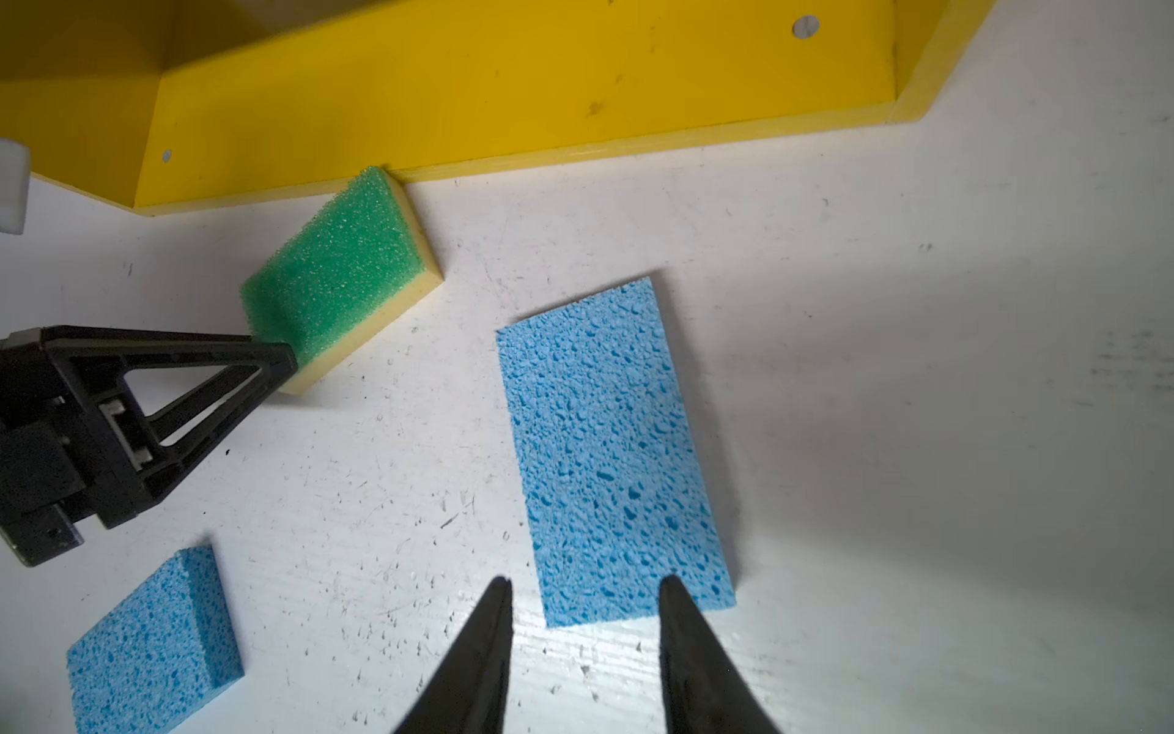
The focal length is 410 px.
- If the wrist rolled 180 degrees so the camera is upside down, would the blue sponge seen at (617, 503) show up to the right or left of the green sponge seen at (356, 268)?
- left
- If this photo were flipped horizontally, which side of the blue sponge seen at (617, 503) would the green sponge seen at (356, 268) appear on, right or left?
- right
